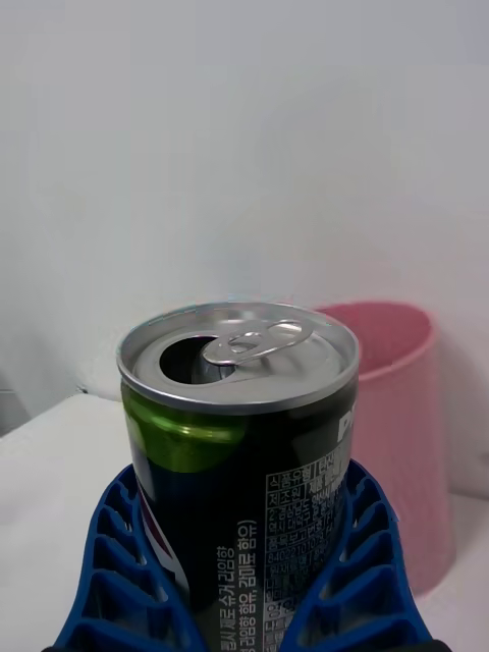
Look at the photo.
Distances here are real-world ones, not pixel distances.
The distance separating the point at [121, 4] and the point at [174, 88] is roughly 4.3in.
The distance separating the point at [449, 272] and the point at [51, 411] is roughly 35.1in.
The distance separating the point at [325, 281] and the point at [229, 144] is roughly 7.0in.
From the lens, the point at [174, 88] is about 17.3in away.
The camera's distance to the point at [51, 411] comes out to 36.8in.
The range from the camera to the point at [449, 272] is 13.4in.
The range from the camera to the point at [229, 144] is 16.7in.
